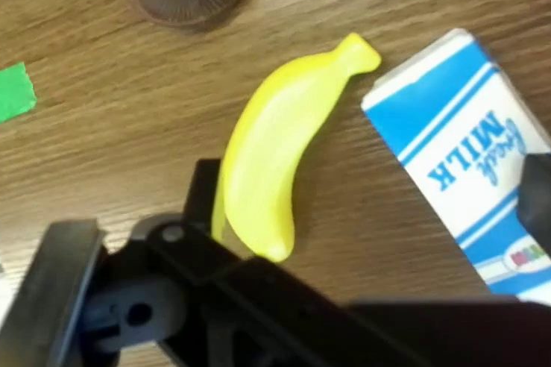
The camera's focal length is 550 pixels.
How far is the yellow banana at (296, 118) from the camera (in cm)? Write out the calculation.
True span ≈ 8.3 cm
Edges: (240, 239), (328, 51)
Span in the image = √((328 - 240)² + (239 - 51)²) = 208 px
Distance = focal length · true span / span in the image = 550 · 8.3 / 208 = 21.9 cm
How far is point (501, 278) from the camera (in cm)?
17.7
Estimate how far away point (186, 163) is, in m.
0.25
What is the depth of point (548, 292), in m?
0.17
